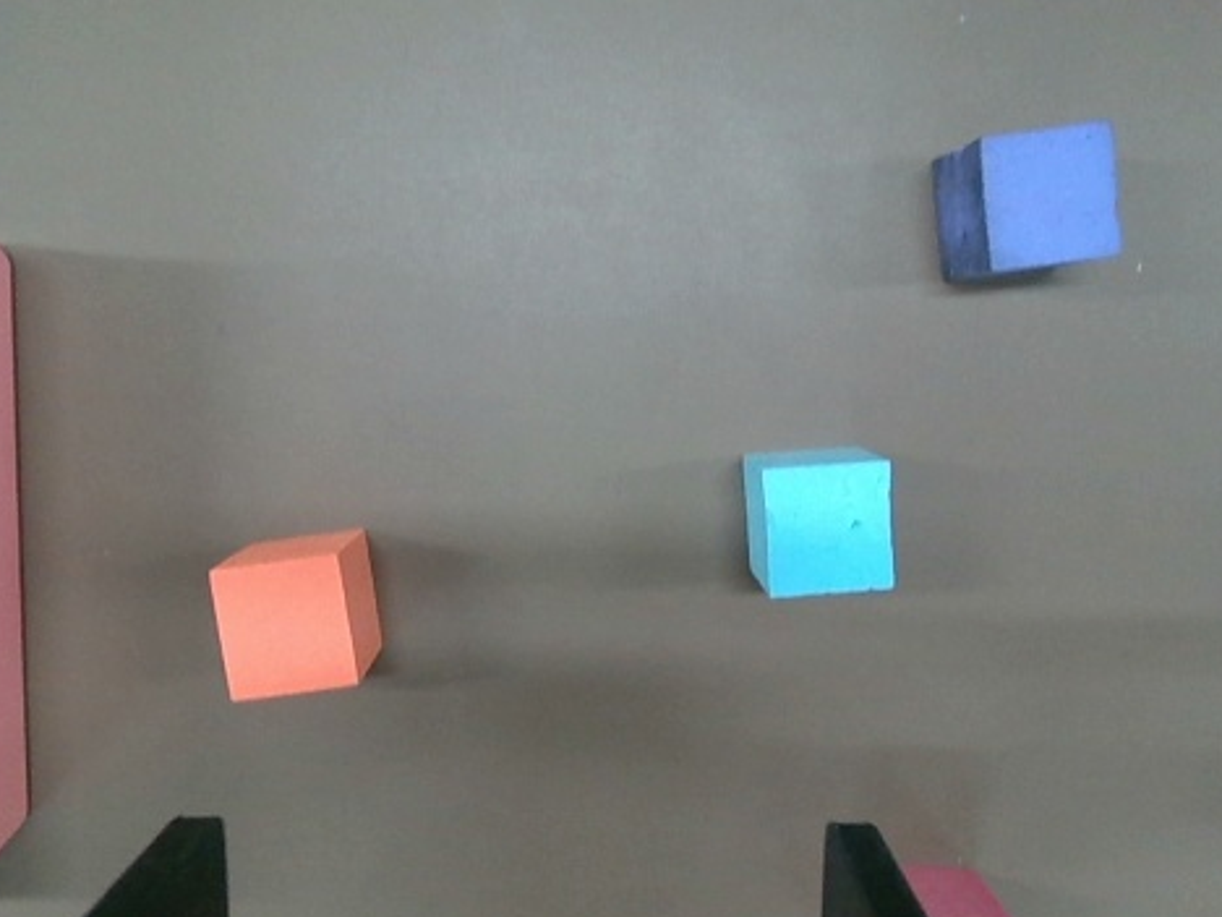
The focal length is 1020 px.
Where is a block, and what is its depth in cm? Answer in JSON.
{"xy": [291, 596], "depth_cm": 45.8}
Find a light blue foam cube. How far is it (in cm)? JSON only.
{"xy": [821, 505], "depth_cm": 45.5}
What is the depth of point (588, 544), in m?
0.518
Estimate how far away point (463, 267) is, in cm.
50.1
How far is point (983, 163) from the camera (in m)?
0.441
